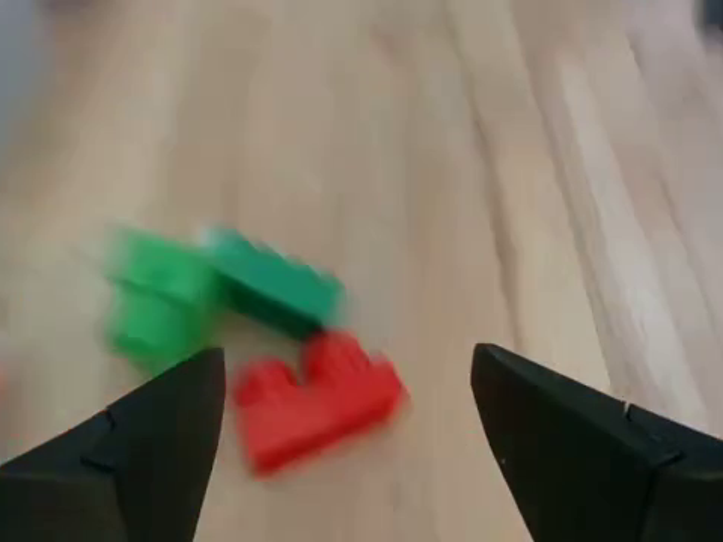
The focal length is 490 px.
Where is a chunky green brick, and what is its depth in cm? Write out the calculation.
Pixel: (285, 294)
Edges: (252, 316), (281, 255)
Span in pixels = √((281 − 252)² + (316 − 255)²) = 68 px
Real span ≈ 3.1 cm
Distance from the camera = focal length × real span / span in pixels = 490 × 3.1 / 68 = 22.3 cm
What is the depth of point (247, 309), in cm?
22.5
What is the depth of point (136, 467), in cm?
6.3
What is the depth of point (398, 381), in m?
0.20
